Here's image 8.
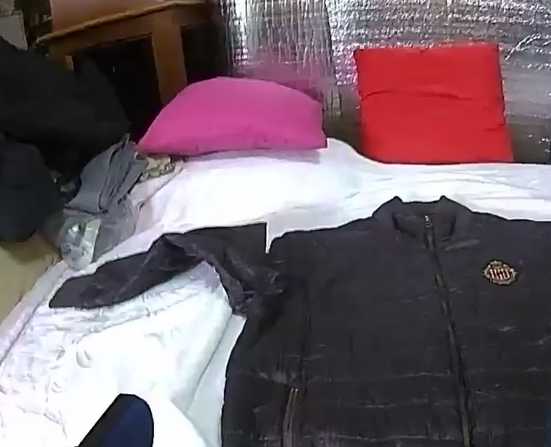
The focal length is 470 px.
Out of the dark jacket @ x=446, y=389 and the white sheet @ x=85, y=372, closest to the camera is the dark jacket.
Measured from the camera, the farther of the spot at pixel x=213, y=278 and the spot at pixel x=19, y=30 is the spot at pixel x=19, y=30.
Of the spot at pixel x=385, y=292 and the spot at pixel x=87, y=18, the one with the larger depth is the spot at pixel x=87, y=18.
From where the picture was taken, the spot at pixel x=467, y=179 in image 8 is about ninety-five centimetres away.
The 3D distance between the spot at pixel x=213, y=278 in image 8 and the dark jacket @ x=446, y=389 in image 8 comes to thirty-nine centimetres.
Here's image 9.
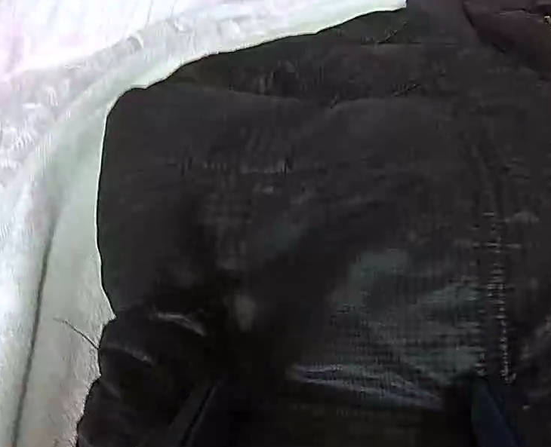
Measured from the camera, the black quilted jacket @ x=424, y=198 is fifteen centimetres away.
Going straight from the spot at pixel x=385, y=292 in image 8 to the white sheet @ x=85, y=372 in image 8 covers forty-two centimetres.
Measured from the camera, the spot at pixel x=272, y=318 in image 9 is fourteen centimetres away.
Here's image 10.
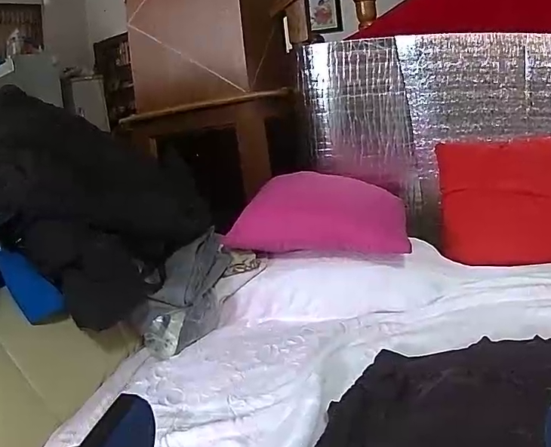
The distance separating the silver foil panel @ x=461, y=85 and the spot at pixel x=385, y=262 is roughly sixty-two centimetres.
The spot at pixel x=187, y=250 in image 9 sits sixteen centimetres from the camera.
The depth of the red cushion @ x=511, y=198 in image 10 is one hundred eleven centimetres.
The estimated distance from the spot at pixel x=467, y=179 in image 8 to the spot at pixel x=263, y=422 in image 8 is seventy-four centimetres.
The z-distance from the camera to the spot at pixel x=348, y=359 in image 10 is seventy-four centimetres.
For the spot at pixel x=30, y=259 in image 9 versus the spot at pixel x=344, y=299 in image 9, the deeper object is the spot at pixel x=30, y=259 in image 9.
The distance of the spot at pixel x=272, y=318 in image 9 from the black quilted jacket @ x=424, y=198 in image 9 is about six centimetres.
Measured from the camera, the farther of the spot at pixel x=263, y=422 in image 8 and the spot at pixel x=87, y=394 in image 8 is the spot at pixel x=87, y=394 in image 8.
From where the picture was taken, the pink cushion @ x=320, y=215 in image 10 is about one hundred centimetres away.
